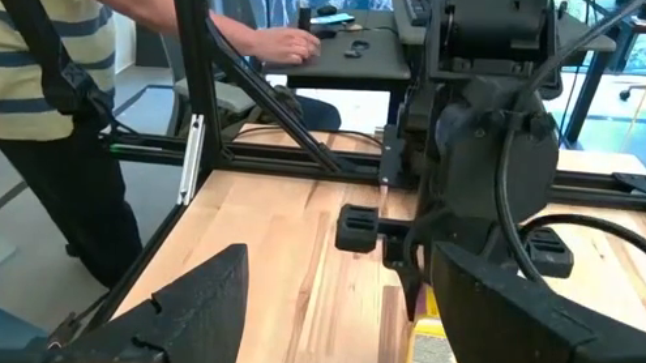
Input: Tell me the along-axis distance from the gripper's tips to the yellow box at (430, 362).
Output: About 18.3 centimetres.
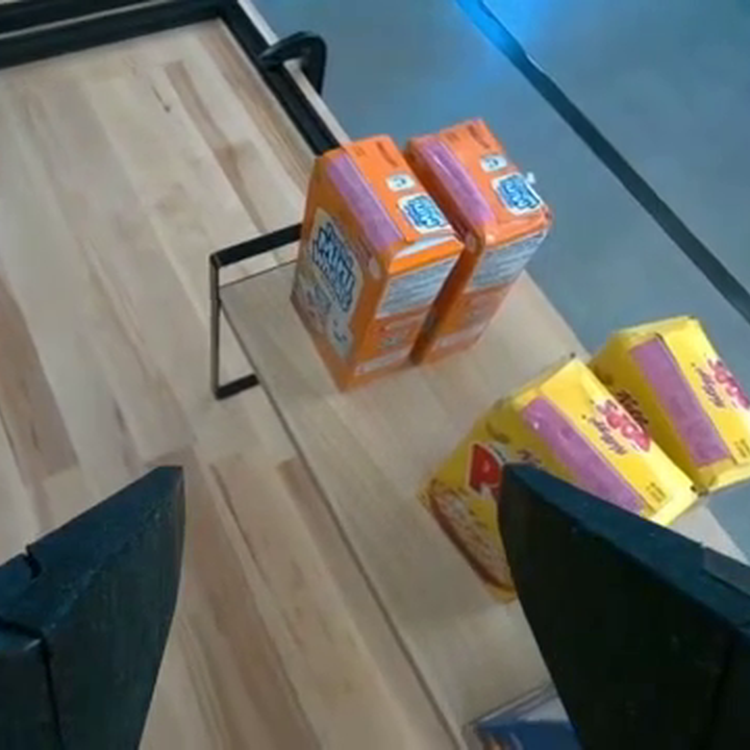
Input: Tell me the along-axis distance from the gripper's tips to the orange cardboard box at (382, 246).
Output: About 20.0 centimetres.
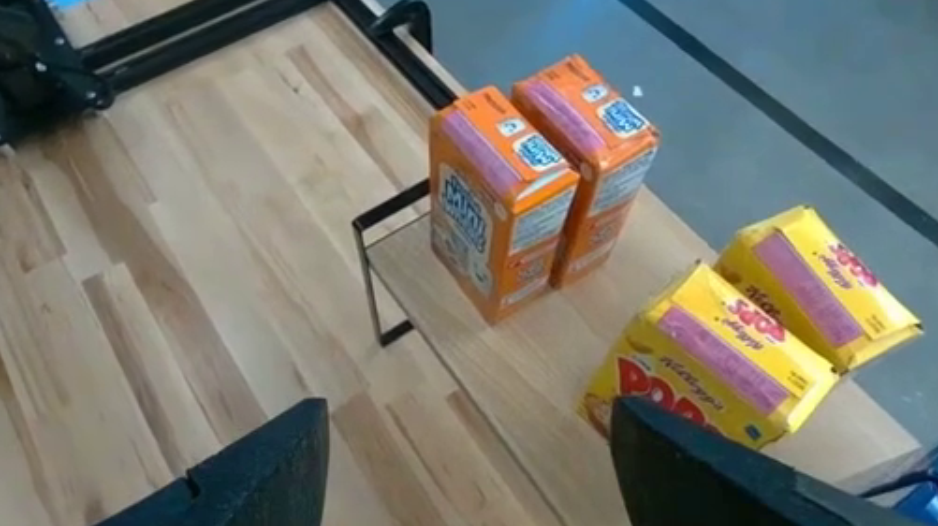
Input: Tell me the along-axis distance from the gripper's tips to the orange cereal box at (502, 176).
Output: About 19.4 centimetres.
